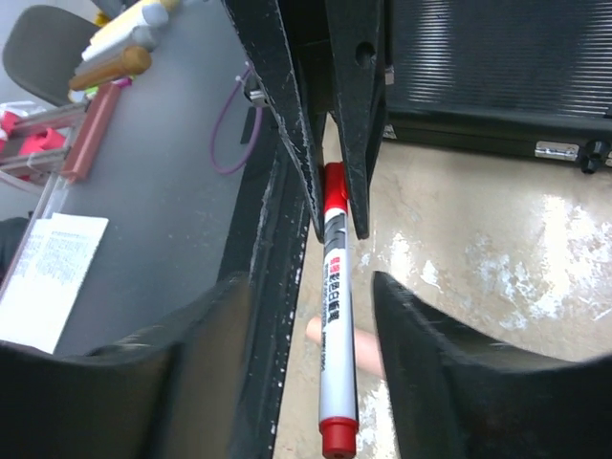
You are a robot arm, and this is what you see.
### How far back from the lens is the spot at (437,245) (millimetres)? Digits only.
374

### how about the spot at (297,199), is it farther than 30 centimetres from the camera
Yes

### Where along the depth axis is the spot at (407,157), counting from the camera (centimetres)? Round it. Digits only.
42

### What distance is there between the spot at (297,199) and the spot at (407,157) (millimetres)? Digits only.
138

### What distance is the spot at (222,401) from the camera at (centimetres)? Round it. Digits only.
11

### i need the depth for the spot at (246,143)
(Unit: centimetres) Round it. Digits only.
53

